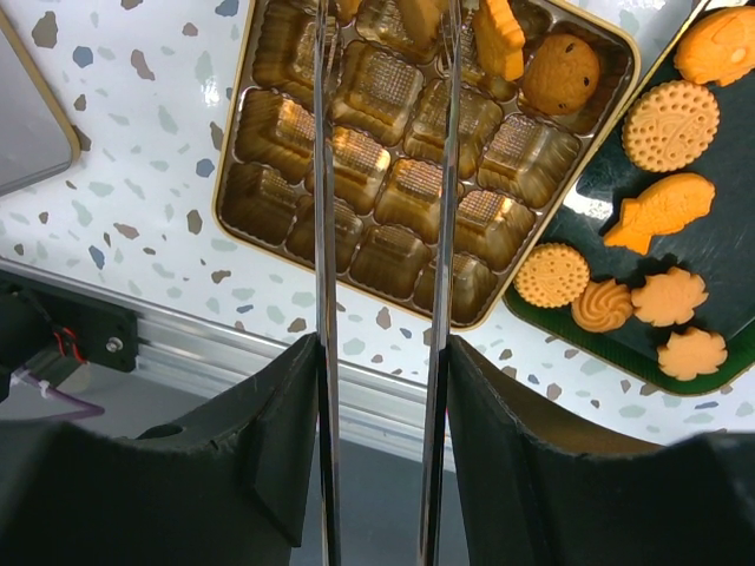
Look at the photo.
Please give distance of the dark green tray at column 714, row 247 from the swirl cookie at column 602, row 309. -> ~79 mm
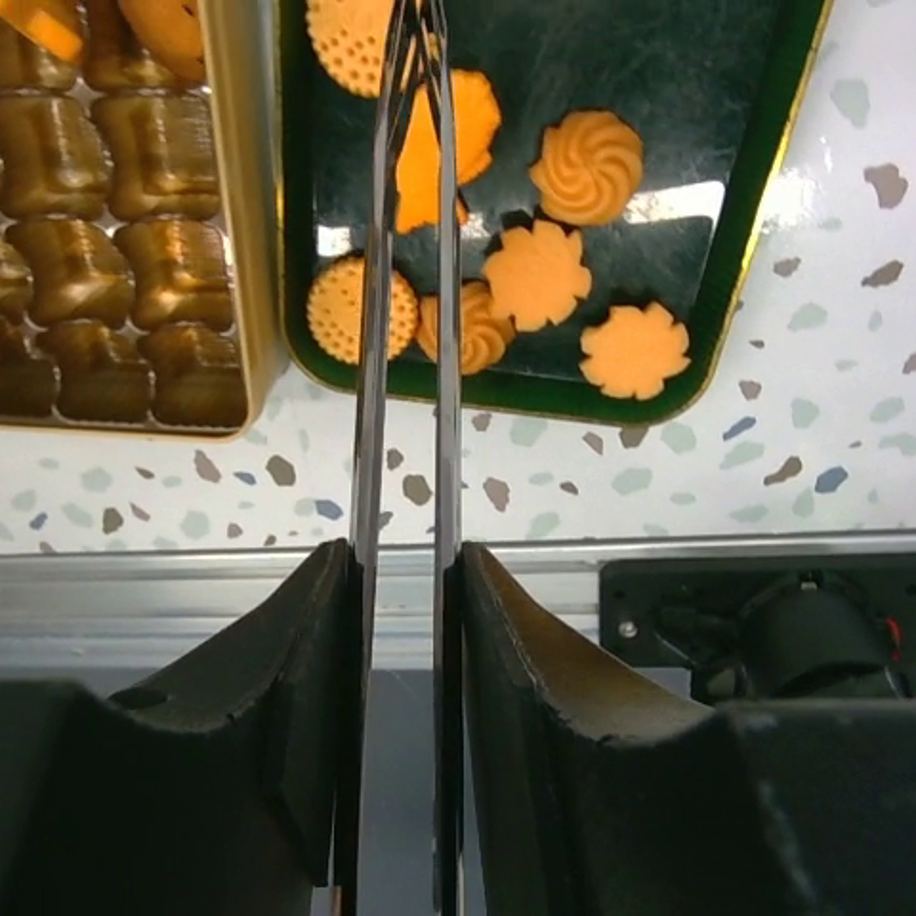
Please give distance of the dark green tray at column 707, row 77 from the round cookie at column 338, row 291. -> ~160 mm
